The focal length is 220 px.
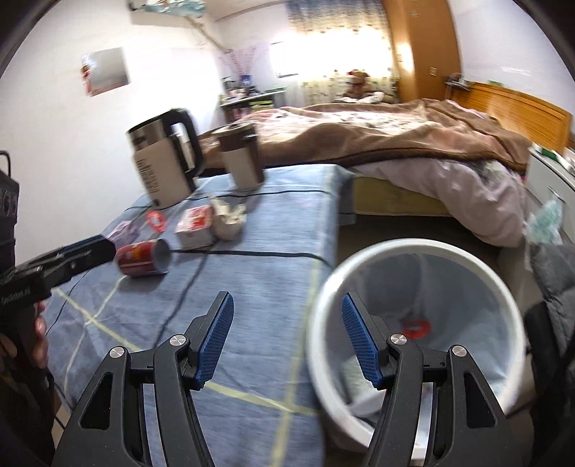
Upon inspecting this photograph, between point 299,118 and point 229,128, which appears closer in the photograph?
point 229,128

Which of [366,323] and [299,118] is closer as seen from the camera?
[366,323]

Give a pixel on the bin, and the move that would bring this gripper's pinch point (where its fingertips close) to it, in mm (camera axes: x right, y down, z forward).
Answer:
(417, 323), offset (201, 90, 151)

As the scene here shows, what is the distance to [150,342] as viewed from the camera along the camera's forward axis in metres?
0.197

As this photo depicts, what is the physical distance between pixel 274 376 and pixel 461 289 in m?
0.249

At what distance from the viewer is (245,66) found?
2.233 metres

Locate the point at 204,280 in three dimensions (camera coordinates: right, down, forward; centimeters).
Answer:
(-10.3, 4.9, 26.4)

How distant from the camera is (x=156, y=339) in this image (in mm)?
200

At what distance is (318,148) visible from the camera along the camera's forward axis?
72.4 cm

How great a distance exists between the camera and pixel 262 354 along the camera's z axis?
0.573ft

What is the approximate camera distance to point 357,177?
2.290 ft

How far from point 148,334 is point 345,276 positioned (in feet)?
0.771

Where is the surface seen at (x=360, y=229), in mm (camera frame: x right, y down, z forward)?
(319, -52, 915)

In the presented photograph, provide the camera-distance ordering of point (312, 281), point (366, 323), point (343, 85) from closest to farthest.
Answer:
point (366, 323)
point (312, 281)
point (343, 85)

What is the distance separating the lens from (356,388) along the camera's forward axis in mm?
186

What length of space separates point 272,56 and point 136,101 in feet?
6.120

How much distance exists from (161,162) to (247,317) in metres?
0.412

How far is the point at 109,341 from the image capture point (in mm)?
199
